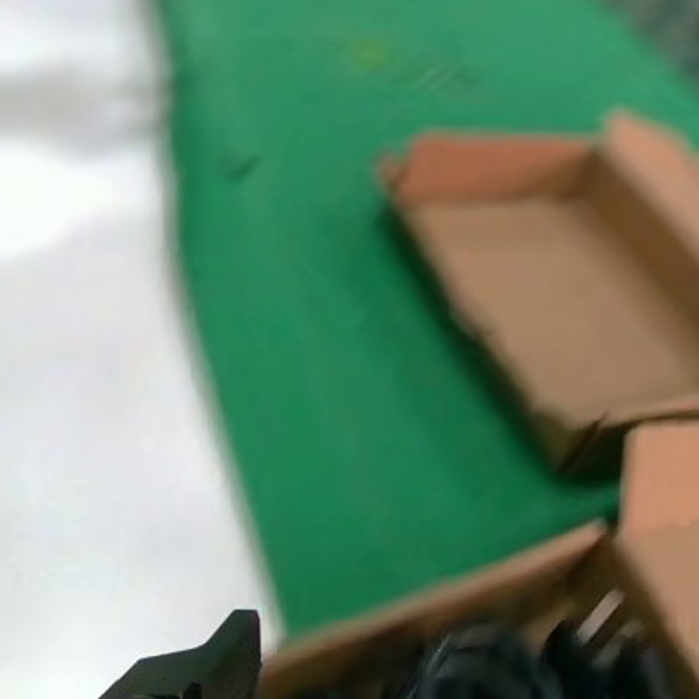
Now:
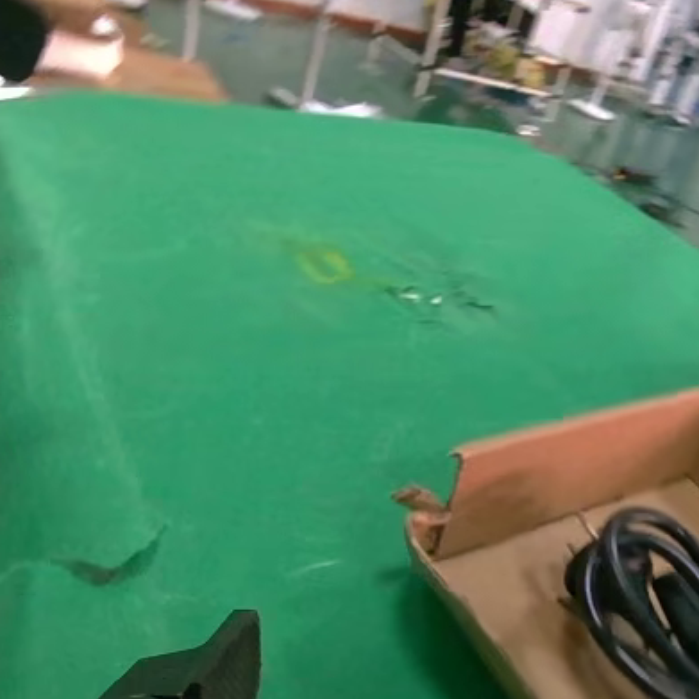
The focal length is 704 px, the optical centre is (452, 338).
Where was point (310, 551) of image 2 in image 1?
[337, 192]
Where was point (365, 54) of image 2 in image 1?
out of view
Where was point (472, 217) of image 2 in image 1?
[487, 32]
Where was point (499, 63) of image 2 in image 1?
out of view
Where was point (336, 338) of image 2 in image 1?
[368, 98]
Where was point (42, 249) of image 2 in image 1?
[194, 24]
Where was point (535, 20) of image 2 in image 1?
out of view
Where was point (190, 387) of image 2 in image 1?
[278, 111]
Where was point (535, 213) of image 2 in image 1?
[540, 34]
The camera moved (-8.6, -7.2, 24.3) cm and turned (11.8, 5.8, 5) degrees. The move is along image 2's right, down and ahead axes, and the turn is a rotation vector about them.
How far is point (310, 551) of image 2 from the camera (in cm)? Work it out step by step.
Match in image 1: (337, 192)
Lens distortion: small
Without the rotation = (337, 192) rotated by (-11.8, -5.8, -5) degrees = (259, 351)
Parallax in y = 351 − 551 = -200 px
Pixels from centre = 351 − 338 = 13 px
Depth = (focal length × move down − pixels from centre × move ahead) / parallax = (704 × (-7.2) − 13 × 24.3) / (-200) = (-5068.8 − 315.9) / (-200) = -5384.7 / (-200) = 26.9 cm
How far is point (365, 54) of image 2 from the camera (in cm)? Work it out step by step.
Match in image 1: out of view, so can't triangulate
Depth ≈ 503.1 cm
